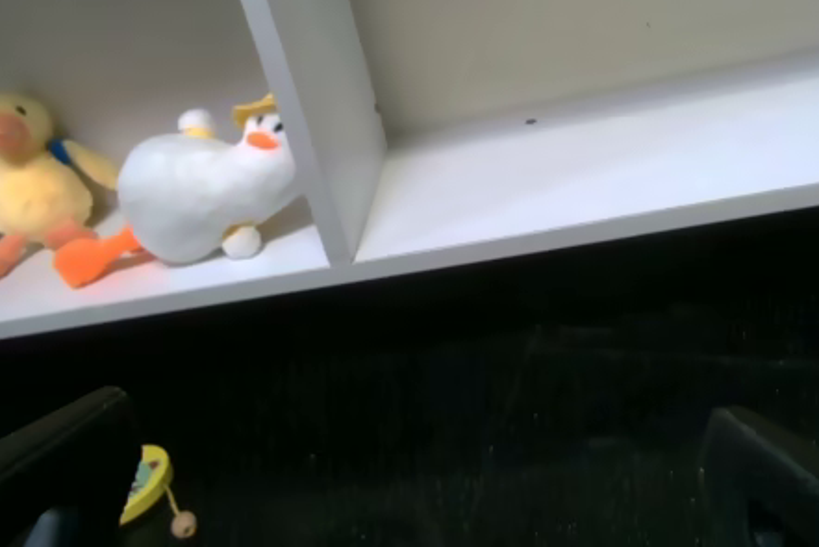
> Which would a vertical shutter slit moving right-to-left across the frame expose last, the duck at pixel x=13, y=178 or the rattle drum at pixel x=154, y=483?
The duck
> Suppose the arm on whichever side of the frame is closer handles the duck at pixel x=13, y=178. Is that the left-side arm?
Yes
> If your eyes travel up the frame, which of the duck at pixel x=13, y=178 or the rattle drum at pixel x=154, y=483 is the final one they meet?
The duck
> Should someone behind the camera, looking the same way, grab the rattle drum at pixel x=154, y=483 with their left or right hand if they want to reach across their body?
Right
